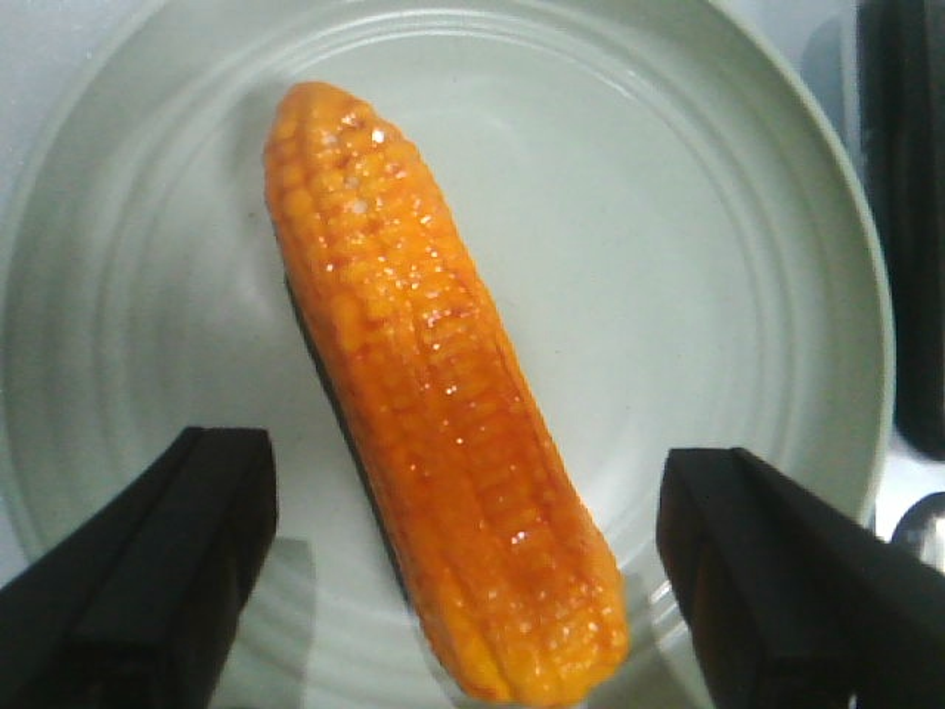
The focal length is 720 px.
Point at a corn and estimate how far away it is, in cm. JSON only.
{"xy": [513, 579], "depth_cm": 13.7}
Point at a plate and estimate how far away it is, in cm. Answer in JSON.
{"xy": [654, 195], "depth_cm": 19.3}
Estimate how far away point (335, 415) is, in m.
0.17
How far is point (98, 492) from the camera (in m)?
0.15
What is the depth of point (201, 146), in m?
0.16
